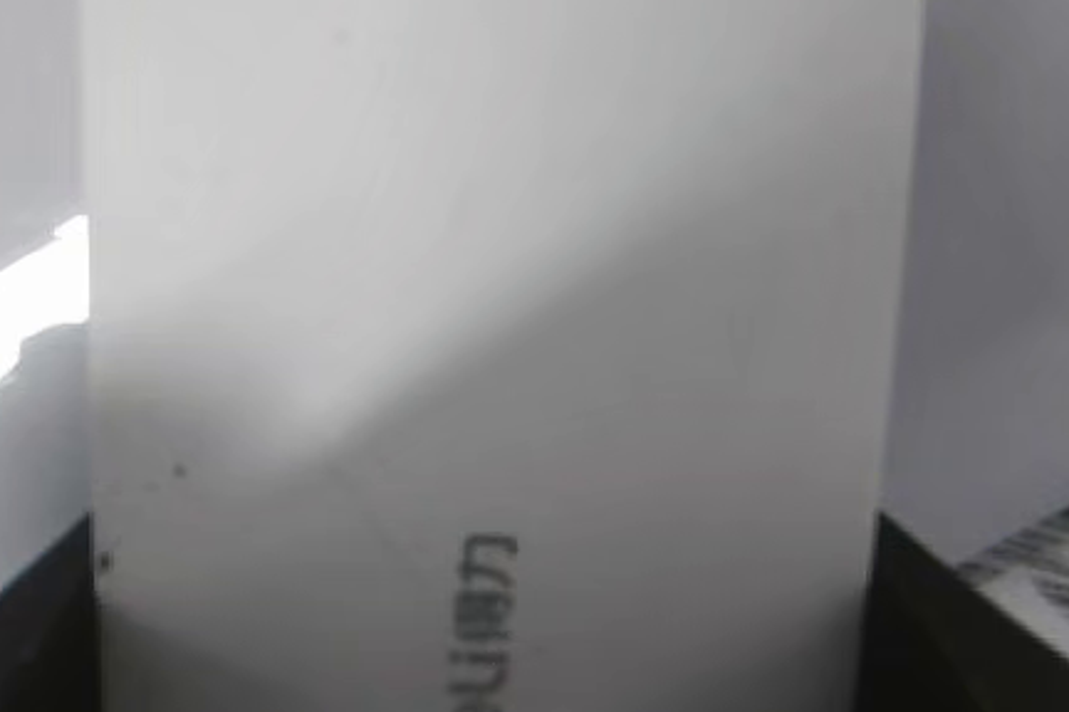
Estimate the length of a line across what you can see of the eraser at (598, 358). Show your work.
Actual size ≈ 5.8 cm
Opposite edges: (92, 358), (892, 358)
Apparent size = 892 - 92 = 800 px
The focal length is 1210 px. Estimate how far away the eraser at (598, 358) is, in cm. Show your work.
Depth = focal length * actual size / apparent size = 1210 * 5.8 / 800 = 8.8 cm
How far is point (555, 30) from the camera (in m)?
0.083
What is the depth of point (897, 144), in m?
0.086
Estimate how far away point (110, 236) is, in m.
0.085
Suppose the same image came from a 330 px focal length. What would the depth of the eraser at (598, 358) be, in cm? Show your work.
Depth = focal length * actual size / apparent size = 330 * 5.8 / 800 = 2.4 cm
